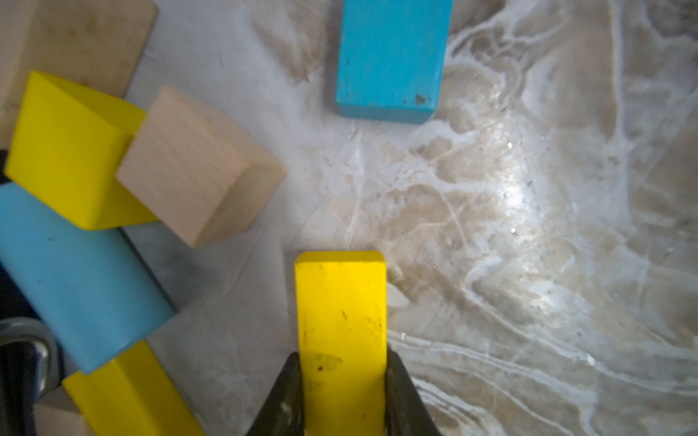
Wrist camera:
Distance from camera: which is greater, the spot at x=69, y=245 or the spot at x=214, y=387? Reply in plain English.
Answer: The spot at x=214, y=387 is further.
what is distance of the spot at x=67, y=287 to the camera
Reply in plain English.
Answer: Maybe 7.4 centimeters.
Need depth of the spot at x=406, y=350 from the camera. Reply in plain English.
Answer: About 9.0 centimeters.
Distance of the spot at x=375, y=308 from the lens? Reply in plain English.
Answer: About 7.2 centimeters from the camera.
